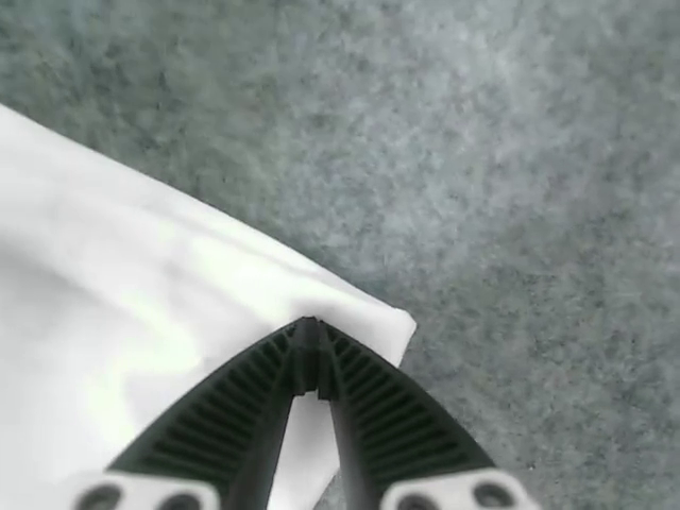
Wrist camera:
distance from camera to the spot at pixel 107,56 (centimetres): 11.1
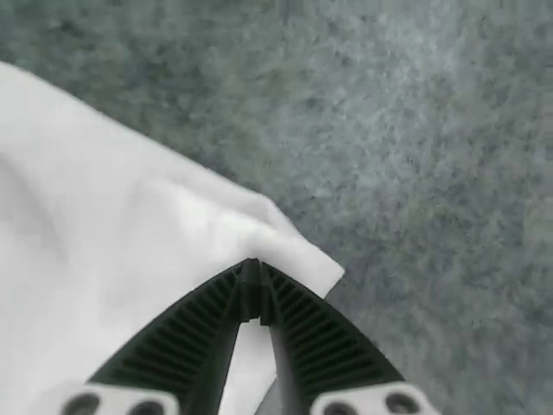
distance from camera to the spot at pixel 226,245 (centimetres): 13.2
